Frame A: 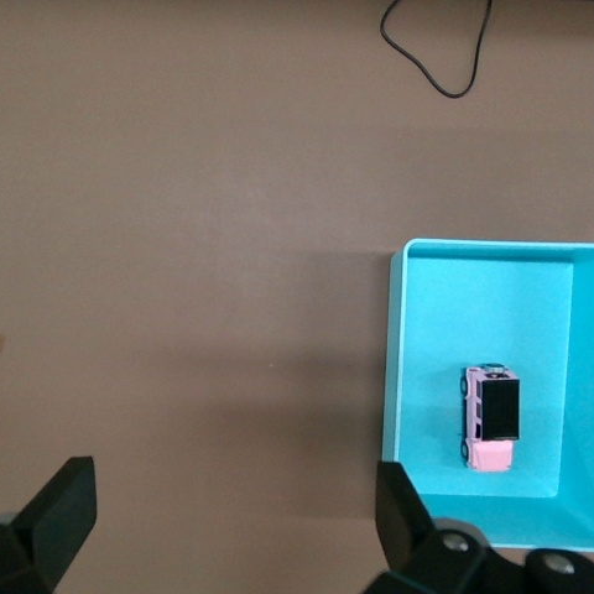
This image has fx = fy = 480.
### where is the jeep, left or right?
Right.

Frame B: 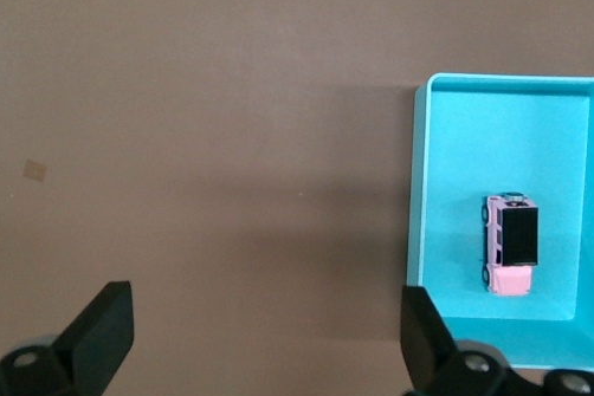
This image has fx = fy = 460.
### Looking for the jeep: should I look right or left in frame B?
Right.

